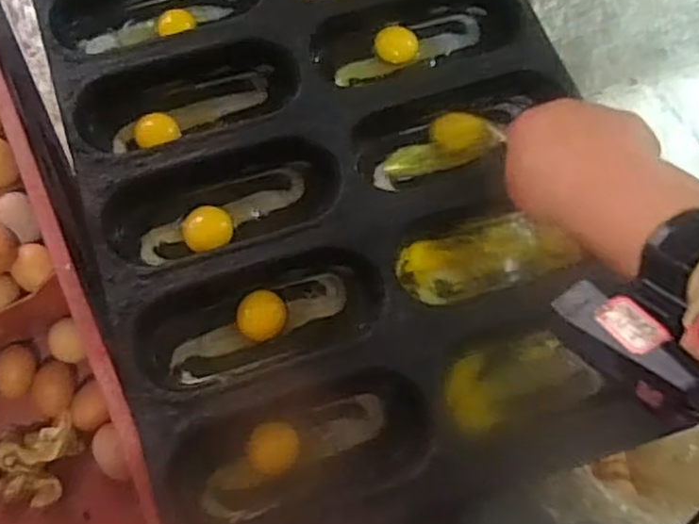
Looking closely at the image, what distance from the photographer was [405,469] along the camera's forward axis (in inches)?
20.38

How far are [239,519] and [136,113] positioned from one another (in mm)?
332

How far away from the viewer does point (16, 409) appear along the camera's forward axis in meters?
0.65

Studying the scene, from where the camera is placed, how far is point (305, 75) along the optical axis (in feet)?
1.84

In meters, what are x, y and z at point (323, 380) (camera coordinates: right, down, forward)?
(-0.021, 0.084, 0.517)

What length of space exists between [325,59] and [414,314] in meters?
0.23

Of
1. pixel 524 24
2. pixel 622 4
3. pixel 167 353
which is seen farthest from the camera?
pixel 622 4

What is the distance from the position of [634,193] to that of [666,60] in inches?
13.47

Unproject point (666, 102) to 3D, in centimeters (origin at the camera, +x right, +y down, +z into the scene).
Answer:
(26.7, -13.9, 64.5)

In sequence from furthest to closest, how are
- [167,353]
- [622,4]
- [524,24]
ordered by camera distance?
1. [622,4]
2. [524,24]
3. [167,353]

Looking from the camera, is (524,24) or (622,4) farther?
(622,4)

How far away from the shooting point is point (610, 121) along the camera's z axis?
0.43 meters

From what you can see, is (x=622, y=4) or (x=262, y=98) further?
(x=622, y=4)

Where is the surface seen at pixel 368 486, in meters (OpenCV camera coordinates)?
(0.010, 0.158, 0.519)

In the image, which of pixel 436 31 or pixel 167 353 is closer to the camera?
pixel 167 353

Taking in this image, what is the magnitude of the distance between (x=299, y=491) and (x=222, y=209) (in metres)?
0.22

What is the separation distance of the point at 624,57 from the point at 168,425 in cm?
50.2

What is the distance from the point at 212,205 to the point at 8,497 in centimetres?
34.0

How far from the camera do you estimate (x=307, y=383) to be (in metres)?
0.52

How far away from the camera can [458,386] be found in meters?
0.55

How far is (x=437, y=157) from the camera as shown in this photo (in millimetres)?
591

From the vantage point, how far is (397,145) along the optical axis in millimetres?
610

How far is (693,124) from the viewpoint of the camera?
2.112ft
